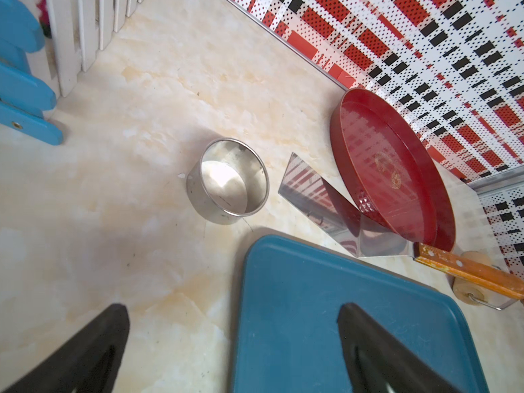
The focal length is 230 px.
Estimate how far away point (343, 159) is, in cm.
32.6
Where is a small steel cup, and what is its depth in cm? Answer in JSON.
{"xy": [228, 180], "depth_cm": 23.7}
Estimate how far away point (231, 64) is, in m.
0.310
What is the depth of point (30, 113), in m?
0.151
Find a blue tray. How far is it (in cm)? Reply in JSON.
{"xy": [299, 281], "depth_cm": 22.7}
